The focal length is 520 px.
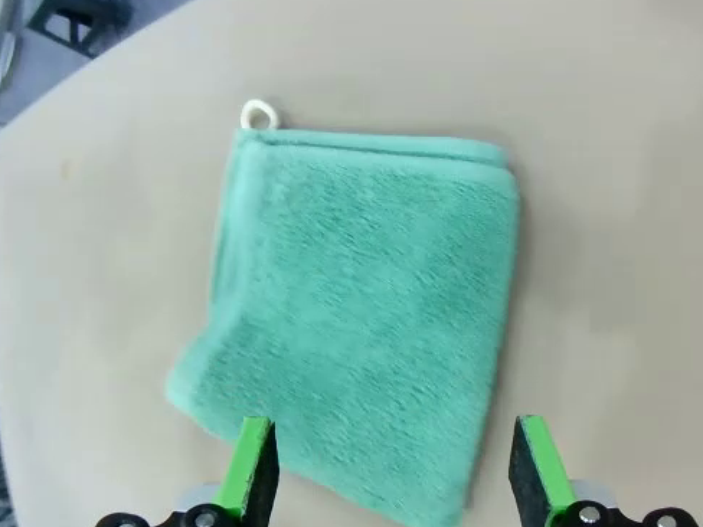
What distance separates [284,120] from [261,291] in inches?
3.96

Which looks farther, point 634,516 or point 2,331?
point 2,331

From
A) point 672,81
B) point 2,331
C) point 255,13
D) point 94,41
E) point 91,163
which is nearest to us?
point 672,81

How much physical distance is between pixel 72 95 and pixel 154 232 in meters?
0.218

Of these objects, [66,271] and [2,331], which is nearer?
[66,271]

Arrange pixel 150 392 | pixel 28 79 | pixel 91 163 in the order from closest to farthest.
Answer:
pixel 150 392 → pixel 91 163 → pixel 28 79

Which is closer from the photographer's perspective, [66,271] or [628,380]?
[628,380]

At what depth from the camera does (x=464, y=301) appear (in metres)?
0.228

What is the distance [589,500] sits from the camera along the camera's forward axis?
0.093 meters

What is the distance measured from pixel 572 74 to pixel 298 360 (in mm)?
197

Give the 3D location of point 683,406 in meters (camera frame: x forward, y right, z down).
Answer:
(0.180, 0.137, 0.059)

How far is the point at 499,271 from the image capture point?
0.219 m

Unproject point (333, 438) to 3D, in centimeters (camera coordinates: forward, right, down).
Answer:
(25.7, -1.0, 8.9)

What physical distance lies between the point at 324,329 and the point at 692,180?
0.620ft

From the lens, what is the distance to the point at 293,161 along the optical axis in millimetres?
281

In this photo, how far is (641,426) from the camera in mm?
190

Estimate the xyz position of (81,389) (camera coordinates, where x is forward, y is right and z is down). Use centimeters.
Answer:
(42.6, -24.8, 11.2)

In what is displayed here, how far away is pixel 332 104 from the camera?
281mm

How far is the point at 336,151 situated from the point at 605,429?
0.186 meters

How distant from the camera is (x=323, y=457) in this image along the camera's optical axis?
25.9 cm

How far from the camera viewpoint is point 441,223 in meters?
0.233

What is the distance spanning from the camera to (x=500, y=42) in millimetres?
230

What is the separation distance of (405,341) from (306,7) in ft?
0.681
